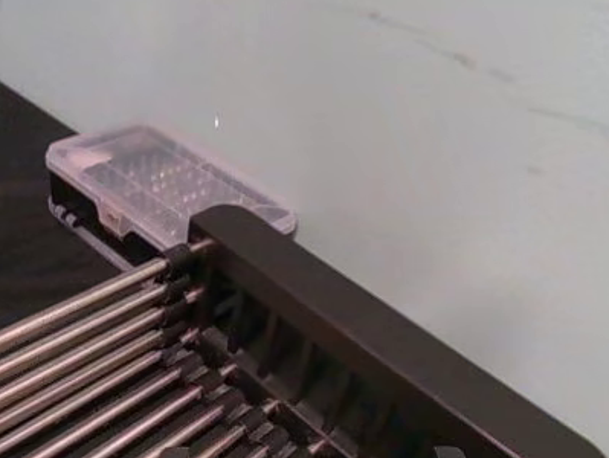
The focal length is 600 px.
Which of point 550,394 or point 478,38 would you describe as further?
point 550,394

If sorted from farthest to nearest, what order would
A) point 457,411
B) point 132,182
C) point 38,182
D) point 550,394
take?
point 38,182, point 132,182, point 550,394, point 457,411

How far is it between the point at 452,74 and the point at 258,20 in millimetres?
132

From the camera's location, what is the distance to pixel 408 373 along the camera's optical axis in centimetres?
23.9

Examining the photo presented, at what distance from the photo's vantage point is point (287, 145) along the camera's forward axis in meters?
0.390

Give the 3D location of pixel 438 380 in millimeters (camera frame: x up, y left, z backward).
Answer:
(-61, -54, -239)

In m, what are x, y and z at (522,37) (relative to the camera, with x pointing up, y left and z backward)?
(0.084, -0.097, -0.276)

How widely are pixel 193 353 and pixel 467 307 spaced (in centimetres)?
15.6

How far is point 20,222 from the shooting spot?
0.420m

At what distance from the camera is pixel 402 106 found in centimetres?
32.7

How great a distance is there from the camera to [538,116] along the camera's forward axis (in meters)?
0.282

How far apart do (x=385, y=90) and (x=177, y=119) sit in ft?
0.606

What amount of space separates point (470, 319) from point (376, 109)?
0.129 metres

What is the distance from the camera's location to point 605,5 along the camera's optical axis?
0.825 ft

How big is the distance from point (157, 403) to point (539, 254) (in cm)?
20.8

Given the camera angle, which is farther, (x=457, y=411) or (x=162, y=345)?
(x=162, y=345)

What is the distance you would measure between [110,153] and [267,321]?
7.87 inches

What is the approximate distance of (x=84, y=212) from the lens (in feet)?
1.311

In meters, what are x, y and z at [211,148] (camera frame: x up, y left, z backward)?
(0.057, 0.067, -0.440)

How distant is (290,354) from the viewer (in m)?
0.293

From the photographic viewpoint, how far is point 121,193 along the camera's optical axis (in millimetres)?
382

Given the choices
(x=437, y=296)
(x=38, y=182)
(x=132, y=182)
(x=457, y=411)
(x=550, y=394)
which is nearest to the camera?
(x=457, y=411)

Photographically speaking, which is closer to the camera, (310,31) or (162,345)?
(162,345)
